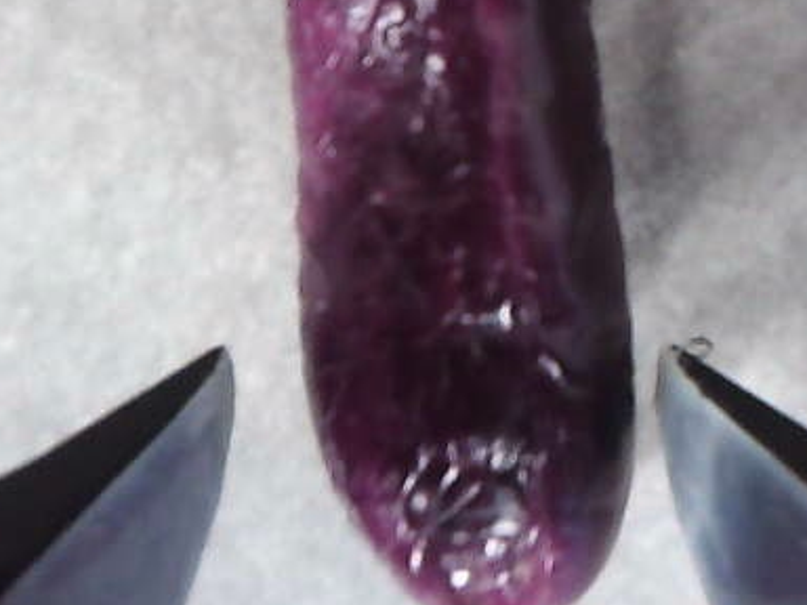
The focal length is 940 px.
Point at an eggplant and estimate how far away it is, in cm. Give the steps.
Pixel: (467, 305)
Opposite edges: (300, 159), (605, 144)
Span in pixels = sqrt((605 - 300)**2 + (159 - 144)**2) = 305 px
Physical span ~ 4.1 cm
Distance from the camera = focal length * physical span / span in pixels = 940 * 4.1 / 305 = 12.6 cm
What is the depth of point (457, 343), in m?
0.117
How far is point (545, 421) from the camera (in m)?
0.118
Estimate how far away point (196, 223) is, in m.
0.166
